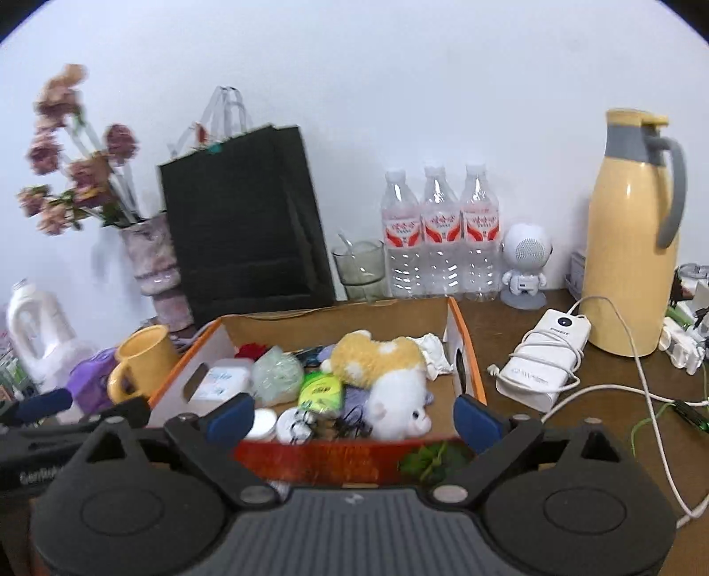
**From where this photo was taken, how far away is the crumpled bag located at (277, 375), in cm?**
35.8 cm

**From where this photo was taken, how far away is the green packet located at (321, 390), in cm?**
35.7 cm

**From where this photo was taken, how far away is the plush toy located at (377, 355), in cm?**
33.8 cm

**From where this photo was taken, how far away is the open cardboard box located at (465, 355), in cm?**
30.8 cm

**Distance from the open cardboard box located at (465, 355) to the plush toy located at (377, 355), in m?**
0.090 m

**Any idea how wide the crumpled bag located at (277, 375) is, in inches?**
2.4 in

